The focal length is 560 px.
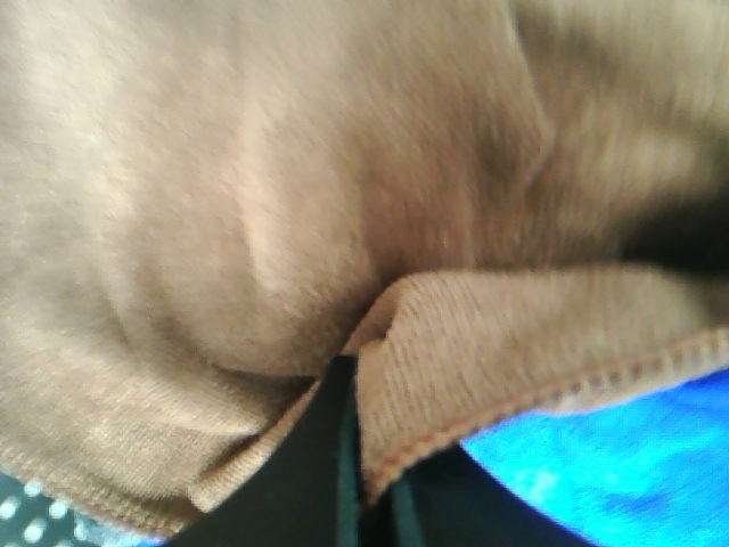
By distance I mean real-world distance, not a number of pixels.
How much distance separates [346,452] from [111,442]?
0.311 feet

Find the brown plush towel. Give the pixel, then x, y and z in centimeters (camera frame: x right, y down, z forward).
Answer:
(229,205), at (-3.1, -1.0, 13.0)

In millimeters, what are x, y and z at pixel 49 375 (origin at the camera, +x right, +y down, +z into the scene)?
(-77, 31, 140)

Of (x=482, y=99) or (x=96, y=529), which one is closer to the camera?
(x=482, y=99)

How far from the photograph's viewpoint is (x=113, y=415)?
0.145 m

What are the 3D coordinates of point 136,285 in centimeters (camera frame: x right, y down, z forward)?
(-5.4, 0.9, 13.6)

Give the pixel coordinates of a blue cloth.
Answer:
(615, 457)

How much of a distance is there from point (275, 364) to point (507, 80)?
86 millimetres

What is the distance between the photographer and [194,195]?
130 millimetres

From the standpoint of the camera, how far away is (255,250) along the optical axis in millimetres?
131

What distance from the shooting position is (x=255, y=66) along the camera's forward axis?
4.92 inches

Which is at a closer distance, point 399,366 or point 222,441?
point 399,366

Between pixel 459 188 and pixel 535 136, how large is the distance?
0.020m

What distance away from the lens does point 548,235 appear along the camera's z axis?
5.10 inches

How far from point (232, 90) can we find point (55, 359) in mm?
79

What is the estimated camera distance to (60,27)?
0.125 metres

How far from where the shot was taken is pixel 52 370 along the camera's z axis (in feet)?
0.460

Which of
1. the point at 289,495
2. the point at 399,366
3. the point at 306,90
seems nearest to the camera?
the point at 289,495

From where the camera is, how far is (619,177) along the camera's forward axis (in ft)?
0.416
